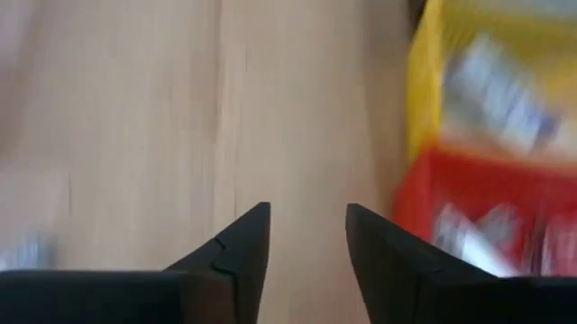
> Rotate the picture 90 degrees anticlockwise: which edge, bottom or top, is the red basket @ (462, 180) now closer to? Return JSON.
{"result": "top"}
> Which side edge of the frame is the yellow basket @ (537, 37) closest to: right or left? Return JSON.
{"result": "right"}
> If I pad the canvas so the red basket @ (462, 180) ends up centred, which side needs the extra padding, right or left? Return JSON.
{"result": "right"}
